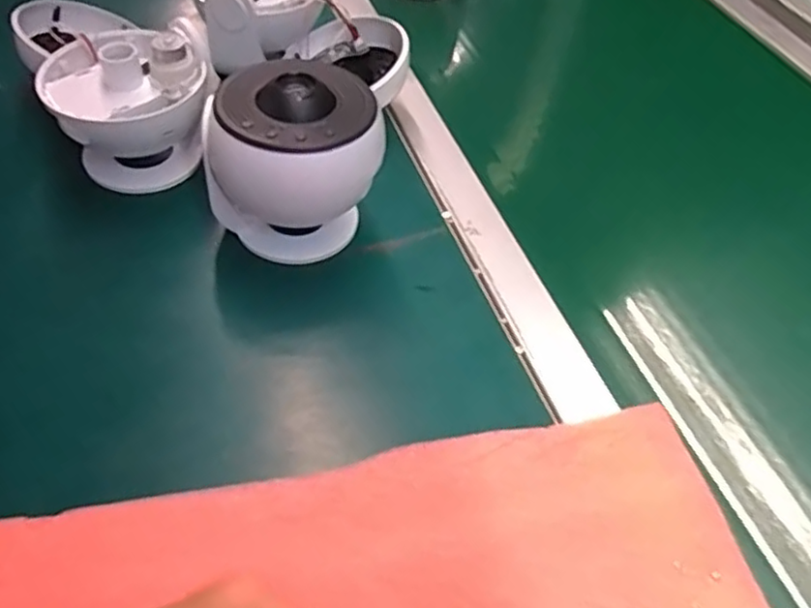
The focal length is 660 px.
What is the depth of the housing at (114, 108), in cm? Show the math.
Edges: (33, 81), (217, 81)
Actual size ≈ 14.3 cm
Size in pixels = 217 − 33 = 184 px
Depth = focal length × actual size ÷ size in pixels = 660 × 14.3 ÷ 184 = 51.3 cm
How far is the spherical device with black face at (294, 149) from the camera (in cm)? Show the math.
Edges: (295, 58), (295, 265)
Actual size ≈ 14.5 cm
Size in pixels = 265 − 58 = 207 px
Depth = focal length × actual size ÷ size in pixels = 660 × 14.5 ÷ 207 = 46.2 cm
